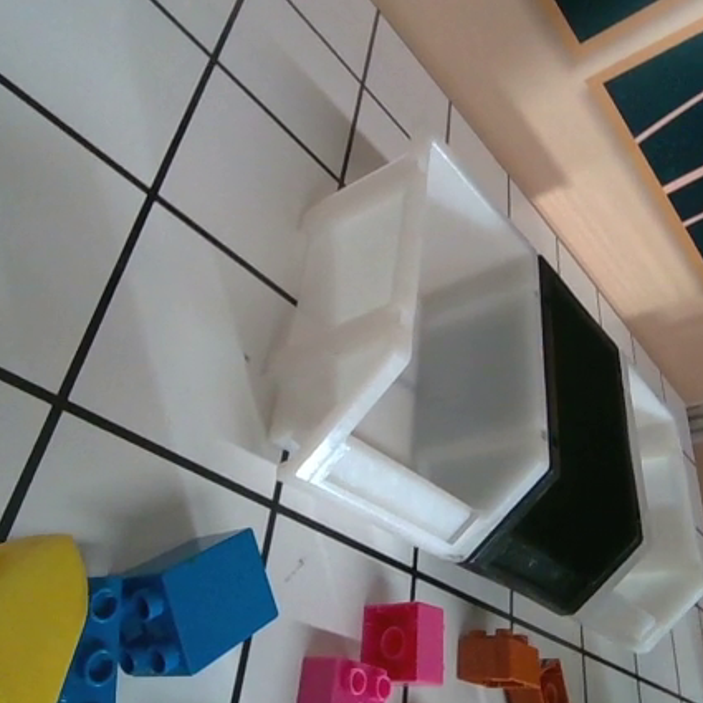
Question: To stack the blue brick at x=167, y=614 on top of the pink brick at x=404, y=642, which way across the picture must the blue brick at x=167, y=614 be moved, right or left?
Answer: right

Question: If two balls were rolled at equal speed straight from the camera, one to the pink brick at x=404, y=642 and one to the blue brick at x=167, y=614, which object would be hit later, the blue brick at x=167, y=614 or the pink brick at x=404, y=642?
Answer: the pink brick

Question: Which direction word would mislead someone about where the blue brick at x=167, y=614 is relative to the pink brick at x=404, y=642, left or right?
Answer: right

